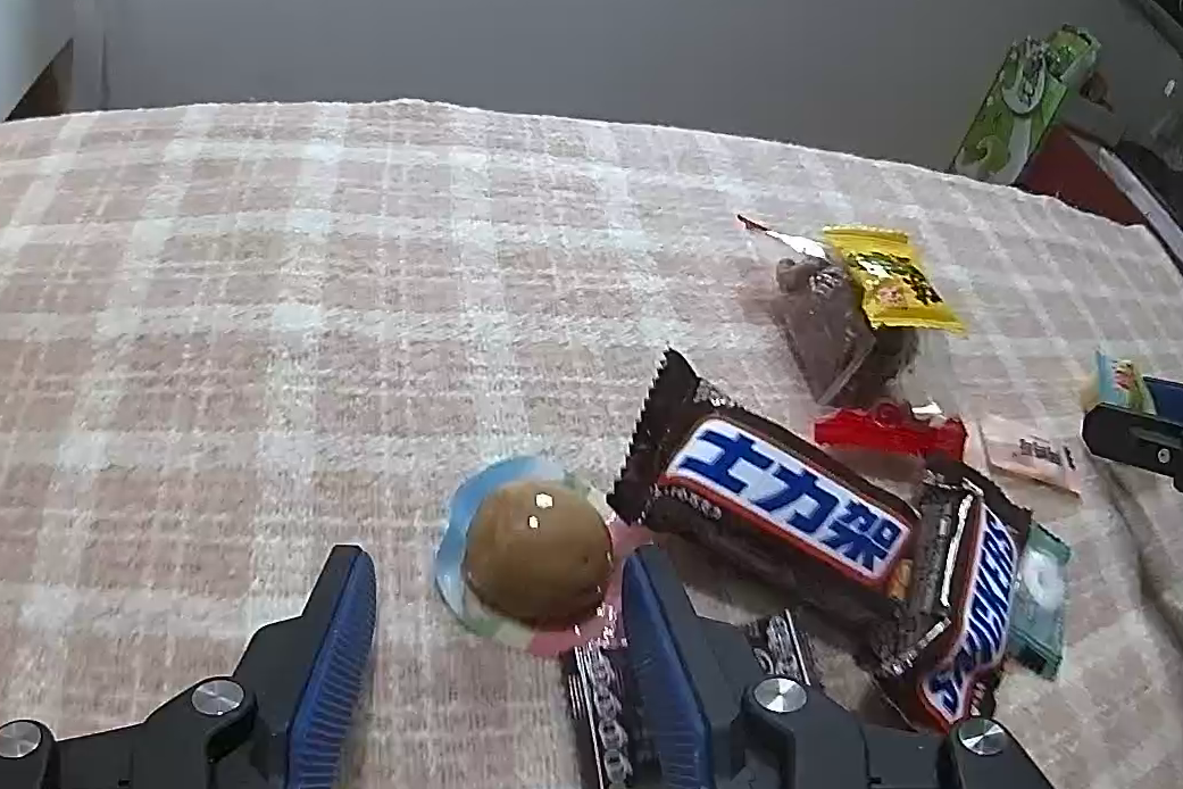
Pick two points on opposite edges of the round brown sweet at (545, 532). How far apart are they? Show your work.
True span: about 2.7 cm
Edges: (516, 620), (561, 484)
Apparent span = sqrt((561 - 516)^2 + (620 - 484)^2) = 143 px
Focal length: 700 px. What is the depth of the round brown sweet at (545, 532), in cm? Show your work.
Depth = focal length * true span / apparent span = 700 * 2.7 / 143 = 13.2 cm
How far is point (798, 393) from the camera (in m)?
0.178
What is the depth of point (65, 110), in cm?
58.6
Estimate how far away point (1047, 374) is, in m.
0.207
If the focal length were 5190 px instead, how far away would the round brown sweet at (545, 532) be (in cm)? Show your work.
Depth = focal length * true span / apparent span = 5190 * 2.7 / 143 = 98.0 cm
